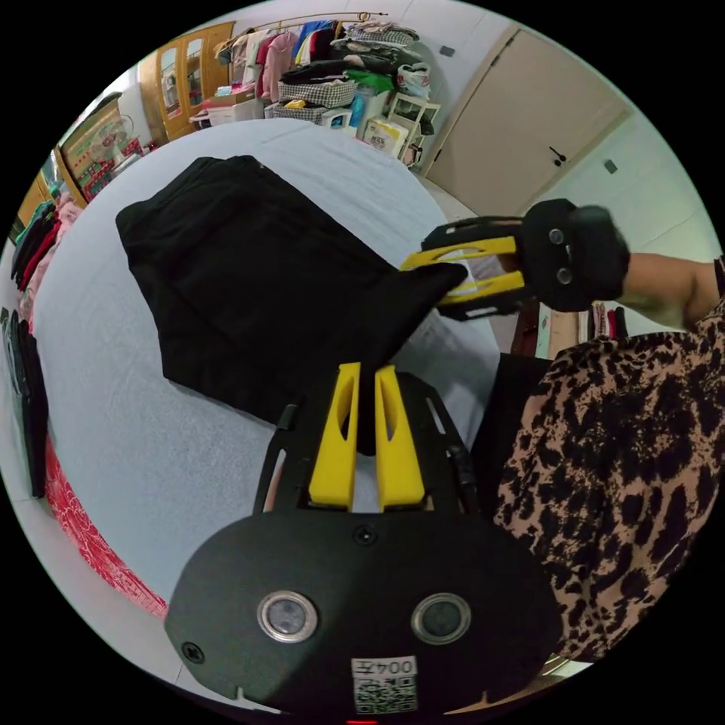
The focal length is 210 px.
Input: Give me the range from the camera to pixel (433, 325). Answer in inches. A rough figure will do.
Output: 14 inches
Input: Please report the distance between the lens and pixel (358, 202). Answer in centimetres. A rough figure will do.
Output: 36 centimetres
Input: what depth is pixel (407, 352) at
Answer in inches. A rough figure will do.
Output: 13 inches
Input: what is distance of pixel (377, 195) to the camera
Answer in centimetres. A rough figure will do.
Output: 38 centimetres
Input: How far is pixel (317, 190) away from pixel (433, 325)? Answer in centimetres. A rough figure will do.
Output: 37 centimetres
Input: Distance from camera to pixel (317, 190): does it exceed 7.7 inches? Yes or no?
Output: yes
